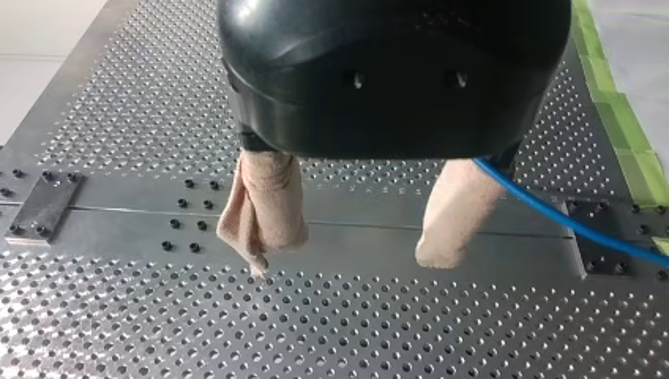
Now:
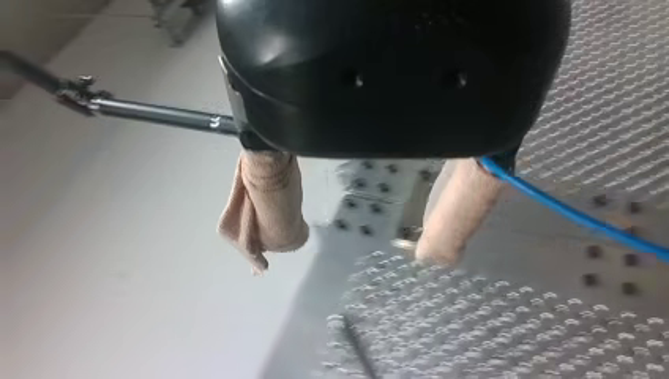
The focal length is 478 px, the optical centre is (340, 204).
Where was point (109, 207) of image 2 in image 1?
out of view
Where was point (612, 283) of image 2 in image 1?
[187, 244]
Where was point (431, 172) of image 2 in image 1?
[54, 174]
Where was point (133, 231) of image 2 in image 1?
out of view
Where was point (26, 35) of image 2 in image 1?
out of view
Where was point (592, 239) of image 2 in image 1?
[179, 213]
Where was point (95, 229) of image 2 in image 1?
out of view
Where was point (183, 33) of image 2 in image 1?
out of view
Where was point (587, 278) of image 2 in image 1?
[169, 243]
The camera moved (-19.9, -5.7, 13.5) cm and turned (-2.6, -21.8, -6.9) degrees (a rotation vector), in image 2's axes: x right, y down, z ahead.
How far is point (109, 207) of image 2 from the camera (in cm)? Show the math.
Match in image 1: out of view, so can't triangulate
Depth by eye ~ 157.7 cm
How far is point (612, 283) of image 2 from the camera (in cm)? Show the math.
Match in image 1: (187, 244)
Lens distortion: small
With the camera's turn undone = (187, 244) rotated by (2.6, 21.8, 6.9) degrees = (371, 214)
Disparity in x = 371 - 612 = -241 px
Pixels from centre = 371 - 340 = 31 px
Depth = (focal length * move right - pixels from centre * move ahead) / disparity = (478 * (-19.9) - 31 * 13.5) / (-241) = (-9512.2 - 418.5) / (-241) = -9930.7 / (-241) = 41.2 cm
